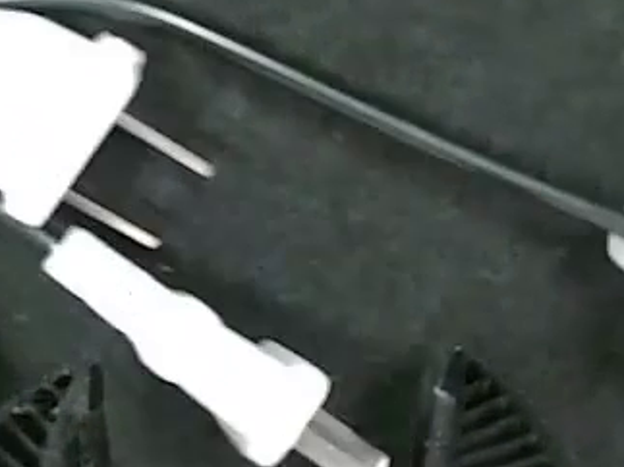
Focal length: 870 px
**Question:** If I'm looking through this camera, how far away is the slim plug near (190,346)? Answer in a sentence.
**Answer:** I'd say 11.4 centimeters.

**Question:** Please compute the straight-line distance between the slim plug near (190,346) and the point at (43,257). Answer in a sentence.
**Answer:** My estimate is 2.7 centimeters.

**Question:** depth of the point at (10,433)
Tell me briefly.
**Answer:** Looks like 10.5 centimeters.

**Question:** depth of the point at (172,116)
Tell me briefly.
**Answer:** Around 11.6 centimeters.

**Question:** Need depth of the point at (340,20) from the camera. Answer in a sentence.
**Answer:** It's roughly 11.3 centimeters from the lens.

